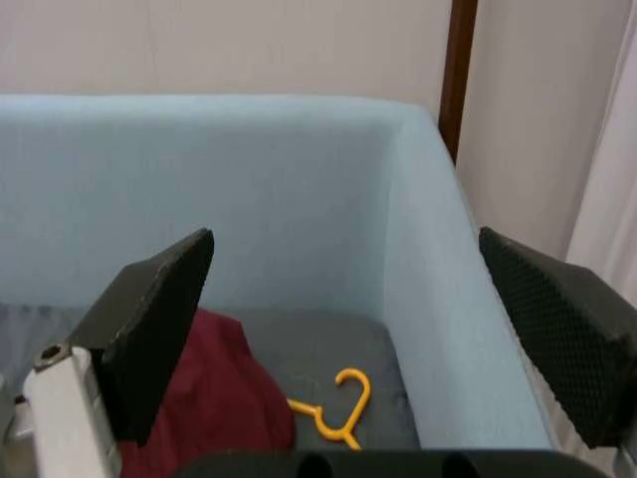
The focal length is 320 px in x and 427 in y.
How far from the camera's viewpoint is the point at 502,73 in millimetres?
808

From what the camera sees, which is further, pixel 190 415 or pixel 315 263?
pixel 315 263

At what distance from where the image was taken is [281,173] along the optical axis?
29.23 inches

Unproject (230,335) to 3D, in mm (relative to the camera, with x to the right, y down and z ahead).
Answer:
(-146, 122, 560)

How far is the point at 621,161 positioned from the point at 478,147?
0.997ft

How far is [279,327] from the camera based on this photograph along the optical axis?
743mm

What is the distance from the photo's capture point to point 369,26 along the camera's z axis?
0.78 metres

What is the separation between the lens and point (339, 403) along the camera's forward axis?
56.6cm

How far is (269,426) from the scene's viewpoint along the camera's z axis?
0.47 metres

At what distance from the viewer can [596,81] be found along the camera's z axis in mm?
813

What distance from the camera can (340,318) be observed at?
0.79m

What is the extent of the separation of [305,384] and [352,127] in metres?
0.42

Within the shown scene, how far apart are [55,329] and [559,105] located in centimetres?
130.4

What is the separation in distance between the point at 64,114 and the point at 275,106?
0.49 metres

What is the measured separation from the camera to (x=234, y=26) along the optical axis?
78.3cm

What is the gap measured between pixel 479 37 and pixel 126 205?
0.90 m

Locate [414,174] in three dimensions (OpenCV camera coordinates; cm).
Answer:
(19.6, -9.8, 64.0)

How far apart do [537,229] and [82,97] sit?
1.23m

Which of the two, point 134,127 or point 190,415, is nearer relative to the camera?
point 190,415

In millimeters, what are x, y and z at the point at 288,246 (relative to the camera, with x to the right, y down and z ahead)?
(-65, 10, 785)
